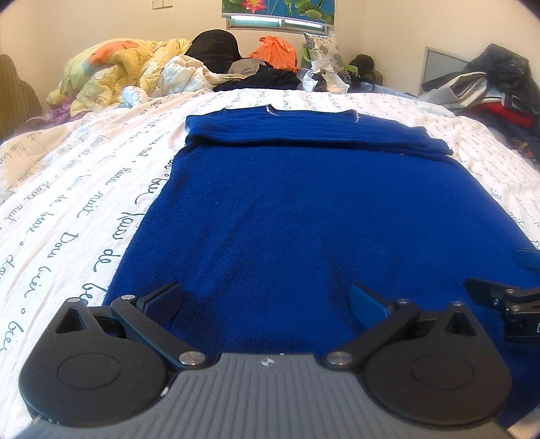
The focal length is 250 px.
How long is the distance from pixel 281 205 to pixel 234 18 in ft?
7.914

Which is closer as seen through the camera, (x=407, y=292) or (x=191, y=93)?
(x=407, y=292)

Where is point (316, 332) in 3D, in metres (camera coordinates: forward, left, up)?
(0.126, -0.027, -0.058)

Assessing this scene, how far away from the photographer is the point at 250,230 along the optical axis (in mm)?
191

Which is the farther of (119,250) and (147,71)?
(147,71)

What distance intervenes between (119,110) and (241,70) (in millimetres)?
601

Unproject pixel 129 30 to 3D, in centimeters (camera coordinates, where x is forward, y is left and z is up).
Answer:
(137.5, 113.7, 162.1)

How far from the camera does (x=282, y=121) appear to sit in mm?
396

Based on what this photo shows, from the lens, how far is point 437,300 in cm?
13.6

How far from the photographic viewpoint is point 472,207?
0.225 m

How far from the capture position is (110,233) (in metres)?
0.189

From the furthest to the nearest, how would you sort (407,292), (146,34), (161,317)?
(146,34) > (407,292) > (161,317)

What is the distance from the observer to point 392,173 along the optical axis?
271 mm

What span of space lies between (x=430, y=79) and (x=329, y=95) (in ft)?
6.829

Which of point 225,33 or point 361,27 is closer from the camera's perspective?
point 225,33

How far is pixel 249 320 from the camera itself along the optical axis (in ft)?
0.431

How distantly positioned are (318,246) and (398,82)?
9.651 ft

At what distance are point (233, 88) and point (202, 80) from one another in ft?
0.355

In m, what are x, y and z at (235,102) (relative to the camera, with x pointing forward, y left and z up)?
(0.559, 0.076, 0.300)

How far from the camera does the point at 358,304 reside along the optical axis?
0.122m

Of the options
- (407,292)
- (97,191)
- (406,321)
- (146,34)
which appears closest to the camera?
(406,321)

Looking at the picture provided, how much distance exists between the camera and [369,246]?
177mm

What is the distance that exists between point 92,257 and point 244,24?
2494mm
